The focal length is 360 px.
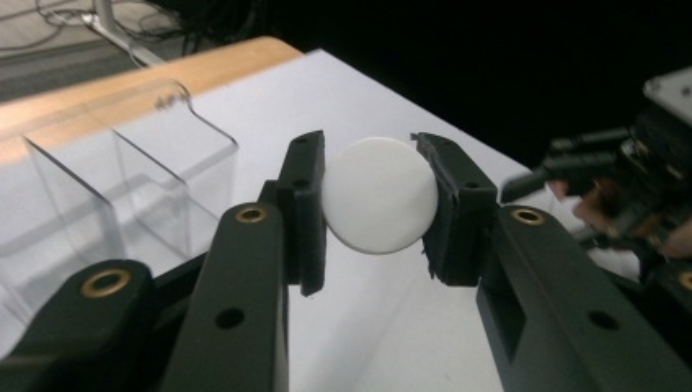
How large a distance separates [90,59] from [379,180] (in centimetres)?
182.5

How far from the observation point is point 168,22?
1795 mm

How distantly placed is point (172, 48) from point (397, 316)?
1.802 meters

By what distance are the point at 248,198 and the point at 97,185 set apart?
0.123 meters

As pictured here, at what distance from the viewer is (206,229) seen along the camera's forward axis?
0.822ft

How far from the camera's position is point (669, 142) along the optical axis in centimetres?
24.4

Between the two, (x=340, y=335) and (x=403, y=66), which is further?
(x=403, y=66)

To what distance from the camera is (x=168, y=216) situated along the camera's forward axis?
204 mm

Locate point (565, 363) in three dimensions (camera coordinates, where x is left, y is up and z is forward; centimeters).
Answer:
(-3.2, -2.4, 5.1)

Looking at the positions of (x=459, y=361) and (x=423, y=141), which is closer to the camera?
(x=423, y=141)

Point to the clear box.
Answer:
(123, 173)

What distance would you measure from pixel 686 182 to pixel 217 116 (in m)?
0.401

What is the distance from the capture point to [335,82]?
0.503m

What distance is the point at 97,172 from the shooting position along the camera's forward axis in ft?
0.650

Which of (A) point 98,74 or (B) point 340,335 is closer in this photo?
(B) point 340,335

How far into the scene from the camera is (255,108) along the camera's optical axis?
1.323 feet

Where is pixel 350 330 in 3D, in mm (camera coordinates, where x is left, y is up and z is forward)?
(-3, -95, 249)

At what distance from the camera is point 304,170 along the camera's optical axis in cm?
9.2
